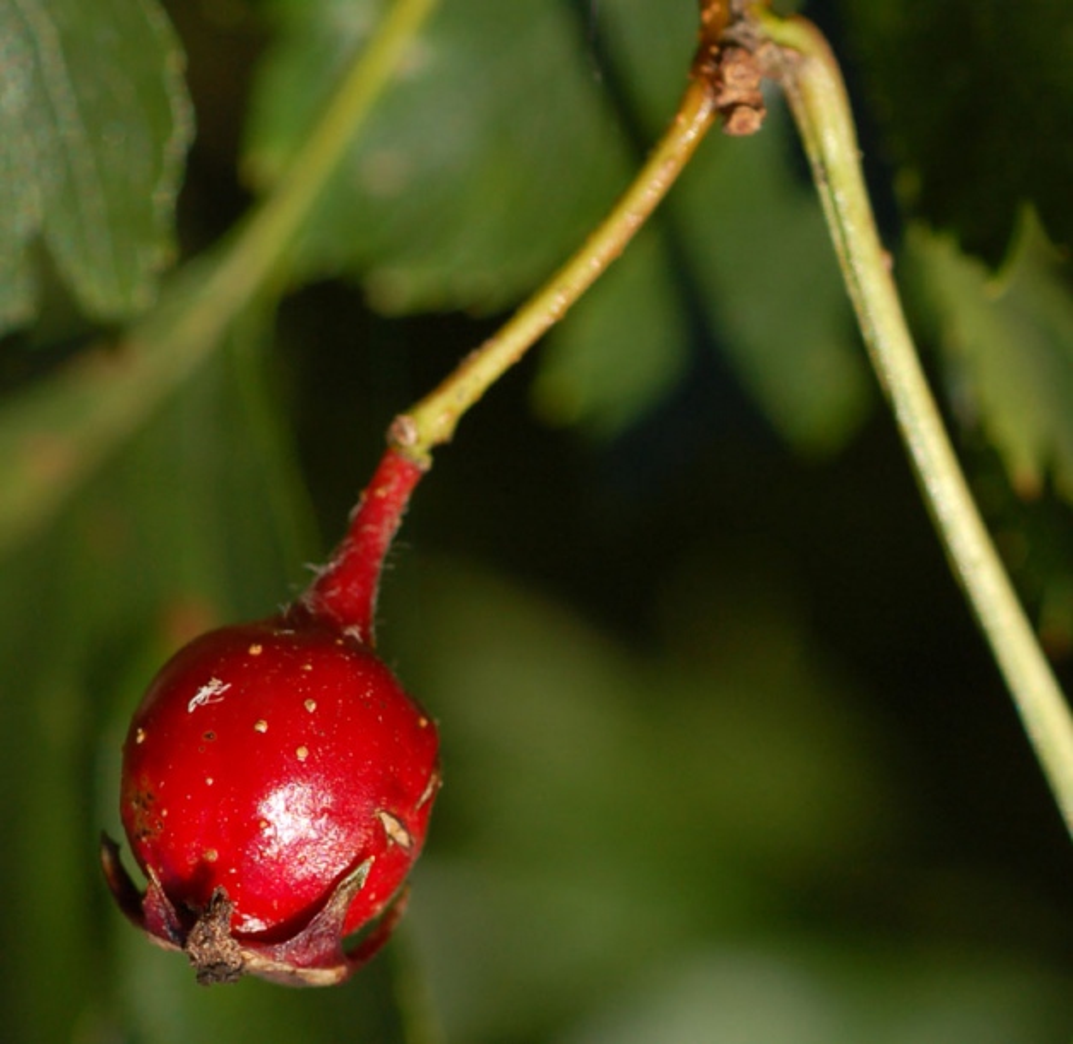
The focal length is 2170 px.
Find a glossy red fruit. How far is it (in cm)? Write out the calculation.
Position in the image: (283, 783)
Opposite edges: (221, 978), (385, 459)
Size in pixels = √((385 - 221)² + (978 - 459)²) = 544 px
Real size ≈ 1.7 cm
Depth = focal length × real size / size in pixels = 2170 × 1.7 / 544 = 6.8 cm
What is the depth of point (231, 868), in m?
0.066
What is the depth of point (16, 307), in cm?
8.3
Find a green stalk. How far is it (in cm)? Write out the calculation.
Position in the image: (562, 281)
Opposite edges: (408, 452), (712, 93)
Size in pixels = √((712 - 408)² + (452 - 93)²) = 470 px
Real size ≈ 1.5 cm
Depth = focal length × real size / size in pixels = 2170 × 1.5 / 470 = 6.9 cm
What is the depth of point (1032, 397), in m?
0.095
